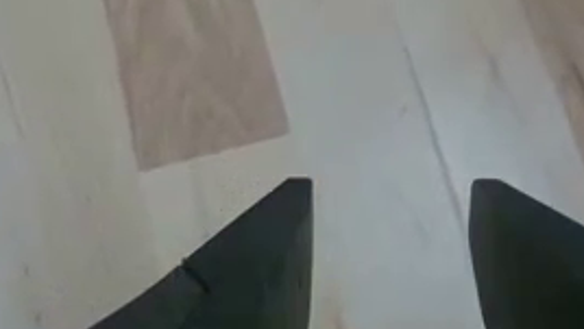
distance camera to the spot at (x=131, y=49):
21.9 cm.
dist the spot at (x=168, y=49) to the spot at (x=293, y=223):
14.3 cm.
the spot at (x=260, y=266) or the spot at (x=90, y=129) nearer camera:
The spot at (x=260, y=266).
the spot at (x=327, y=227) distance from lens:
21.2 cm.
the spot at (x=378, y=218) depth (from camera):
21.3 cm.
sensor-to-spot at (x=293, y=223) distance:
8.9 cm.
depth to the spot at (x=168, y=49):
22.0 cm.
